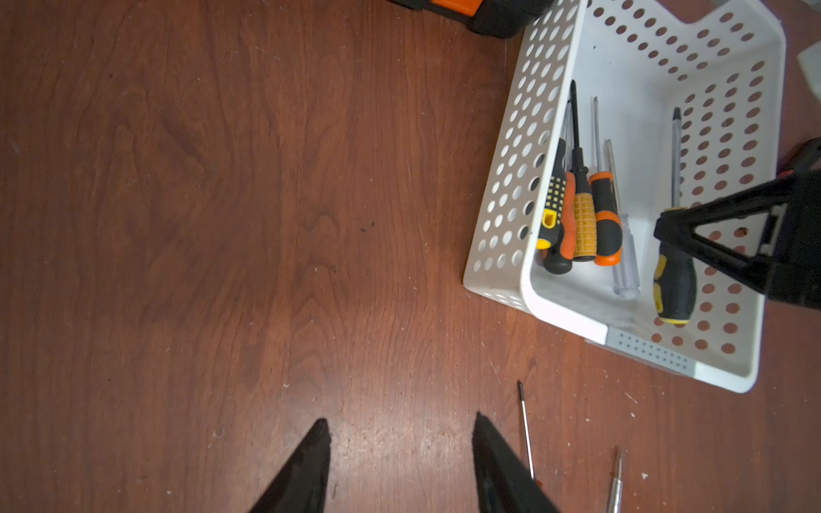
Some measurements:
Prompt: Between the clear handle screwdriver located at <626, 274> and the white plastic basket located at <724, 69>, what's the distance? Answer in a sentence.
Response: Between the clear handle screwdriver located at <626, 274> and the white plastic basket located at <724, 69>, the distance is 209 mm.

